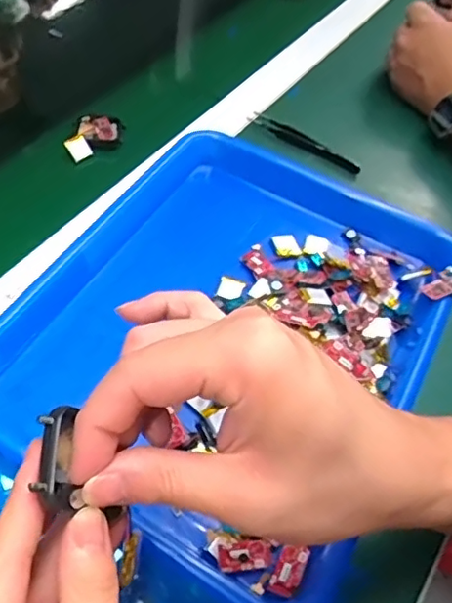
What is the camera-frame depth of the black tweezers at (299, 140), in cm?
54.5
